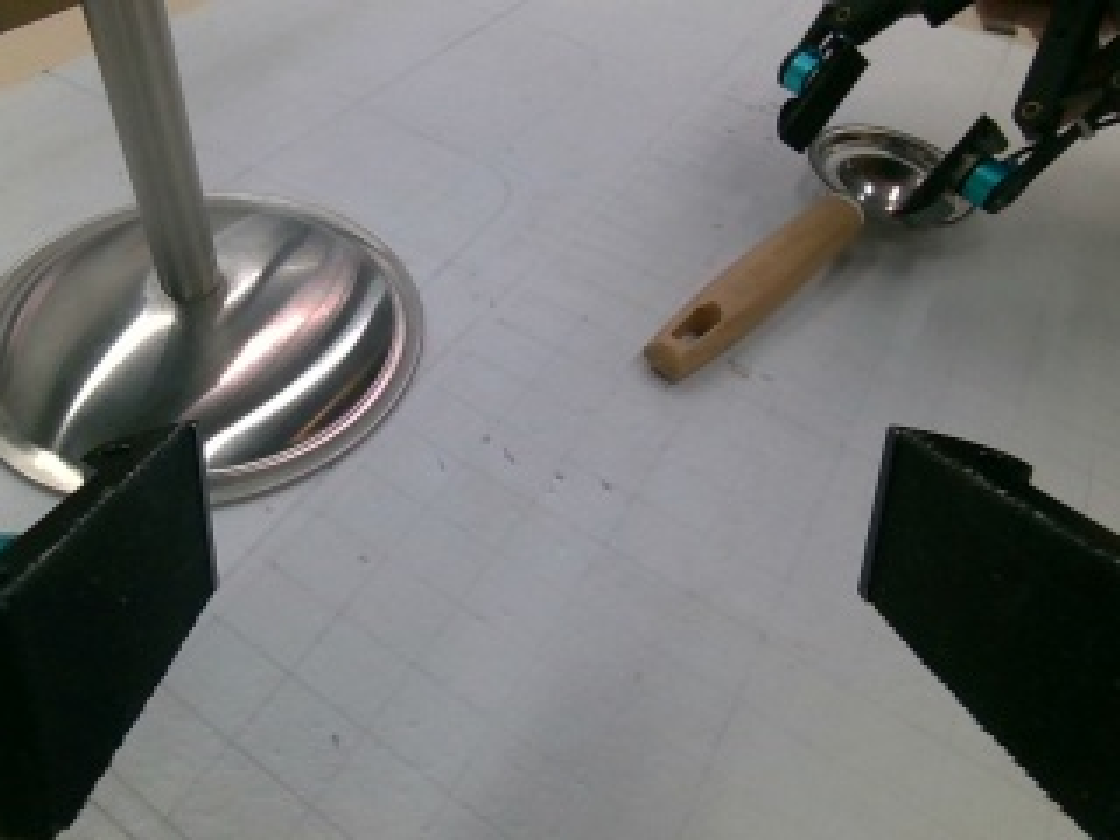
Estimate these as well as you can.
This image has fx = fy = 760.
To fit around the wooden handle, the fingers should spread 0.02 meters.
Between the ladle at (873, 162) and the wooden handle, the nearer to the camera turns out to be the wooden handle.
